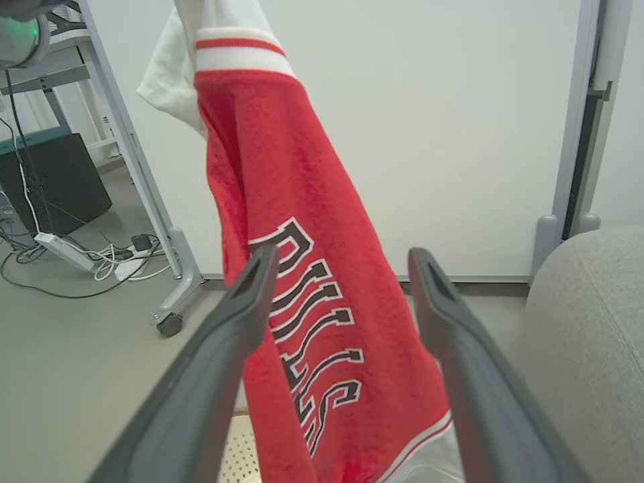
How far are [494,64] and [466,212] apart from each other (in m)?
0.295

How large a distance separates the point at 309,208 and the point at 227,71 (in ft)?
0.208

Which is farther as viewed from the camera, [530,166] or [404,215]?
[404,215]

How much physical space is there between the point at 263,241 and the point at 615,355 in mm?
329

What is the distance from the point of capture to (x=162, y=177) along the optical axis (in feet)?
2.898

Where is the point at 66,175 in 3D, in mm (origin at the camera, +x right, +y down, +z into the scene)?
(-1363, -353, 1803)

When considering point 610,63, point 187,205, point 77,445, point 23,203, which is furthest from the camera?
point 23,203

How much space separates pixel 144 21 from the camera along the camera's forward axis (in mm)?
690

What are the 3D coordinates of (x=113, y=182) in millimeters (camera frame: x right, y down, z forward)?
(-1606, -458, 2607)

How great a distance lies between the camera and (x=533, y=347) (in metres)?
0.432

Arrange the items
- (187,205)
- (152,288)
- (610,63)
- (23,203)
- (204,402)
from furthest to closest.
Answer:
(23,203) > (152,288) > (187,205) > (610,63) > (204,402)

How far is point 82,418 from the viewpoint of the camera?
726mm

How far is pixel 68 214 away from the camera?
1.816 m

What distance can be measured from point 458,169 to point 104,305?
114.9 cm

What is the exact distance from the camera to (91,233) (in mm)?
1785

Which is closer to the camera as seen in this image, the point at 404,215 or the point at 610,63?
the point at 610,63

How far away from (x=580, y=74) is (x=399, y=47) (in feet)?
1.061

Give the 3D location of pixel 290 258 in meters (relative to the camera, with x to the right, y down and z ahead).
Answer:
(-0.015, 0.008, 0.154)

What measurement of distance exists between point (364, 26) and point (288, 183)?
0.581 m

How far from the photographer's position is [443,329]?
76mm

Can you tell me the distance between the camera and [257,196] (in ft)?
0.465

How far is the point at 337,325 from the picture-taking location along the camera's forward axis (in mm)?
176
